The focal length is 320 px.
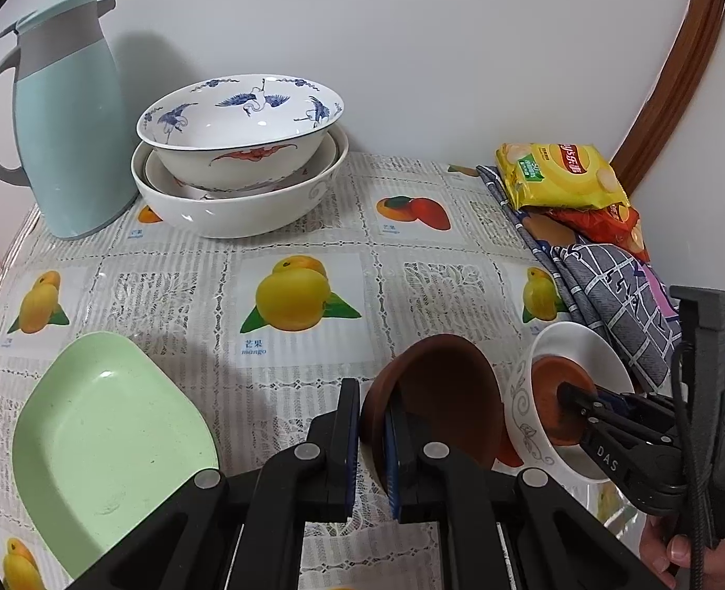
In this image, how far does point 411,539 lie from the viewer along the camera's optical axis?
6.05 inches

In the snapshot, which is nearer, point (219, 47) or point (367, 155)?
point (219, 47)

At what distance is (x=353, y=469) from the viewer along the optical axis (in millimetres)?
75

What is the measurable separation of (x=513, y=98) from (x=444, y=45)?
0.449 ft

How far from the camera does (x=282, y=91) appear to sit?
0.926 feet

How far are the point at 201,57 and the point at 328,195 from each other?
0.737ft

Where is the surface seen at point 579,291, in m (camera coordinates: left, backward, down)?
(-0.225, -0.280, -0.006)

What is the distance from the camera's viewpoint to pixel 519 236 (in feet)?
1.175

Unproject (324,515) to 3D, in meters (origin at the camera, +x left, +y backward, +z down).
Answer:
(0.009, -0.063, 0.052)

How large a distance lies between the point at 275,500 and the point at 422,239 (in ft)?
0.920

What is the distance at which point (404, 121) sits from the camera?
0.375 metres

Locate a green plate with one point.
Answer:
(101,440)

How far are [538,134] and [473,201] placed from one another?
0.670ft

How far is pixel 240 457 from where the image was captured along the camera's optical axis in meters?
0.166

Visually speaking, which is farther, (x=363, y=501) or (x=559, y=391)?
(x=559, y=391)

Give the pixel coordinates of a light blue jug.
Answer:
(65, 131)

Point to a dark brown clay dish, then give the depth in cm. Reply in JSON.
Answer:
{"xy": [444, 399], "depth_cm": 12.7}

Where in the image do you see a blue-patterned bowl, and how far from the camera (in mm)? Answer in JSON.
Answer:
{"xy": [243, 121], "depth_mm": 291}

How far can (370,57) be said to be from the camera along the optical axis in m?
0.297

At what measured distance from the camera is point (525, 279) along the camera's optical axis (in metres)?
0.305

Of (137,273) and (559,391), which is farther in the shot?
(137,273)

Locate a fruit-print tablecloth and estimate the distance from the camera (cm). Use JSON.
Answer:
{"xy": [295, 309], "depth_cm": 23.1}
